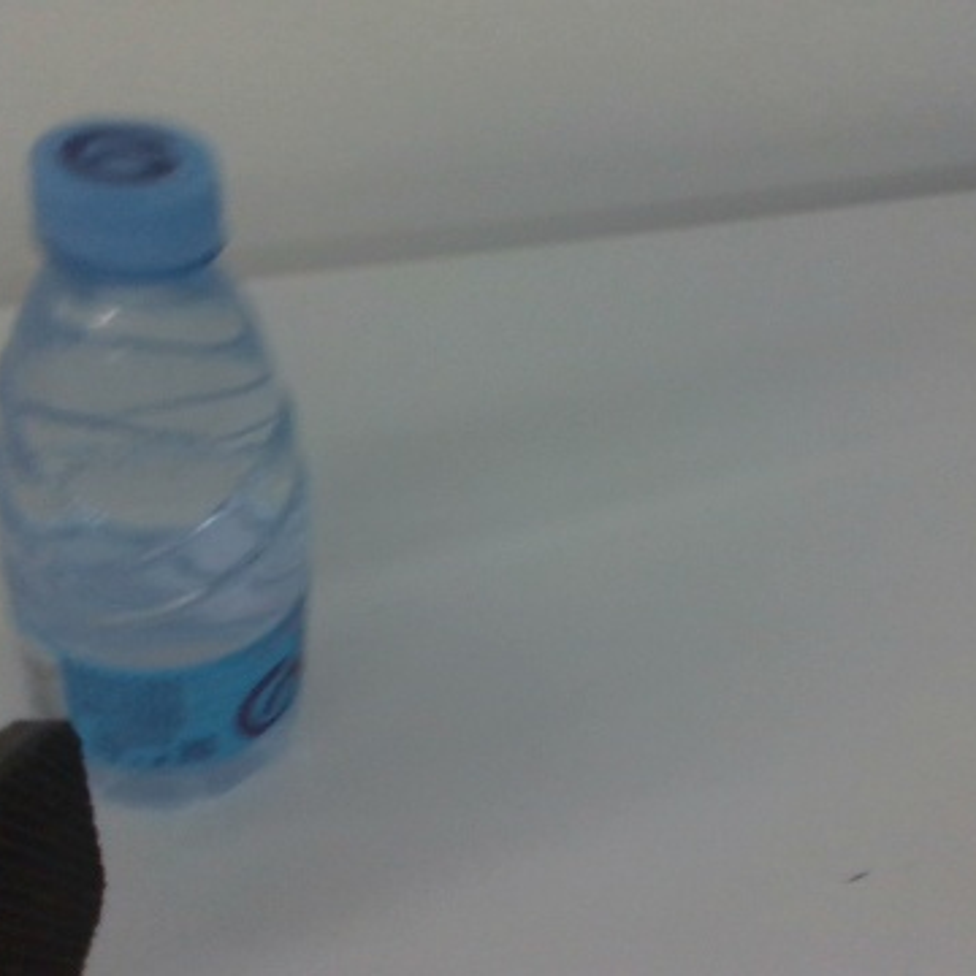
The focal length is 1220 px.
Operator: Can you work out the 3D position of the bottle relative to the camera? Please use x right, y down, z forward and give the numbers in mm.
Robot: (-75, -4, 237)
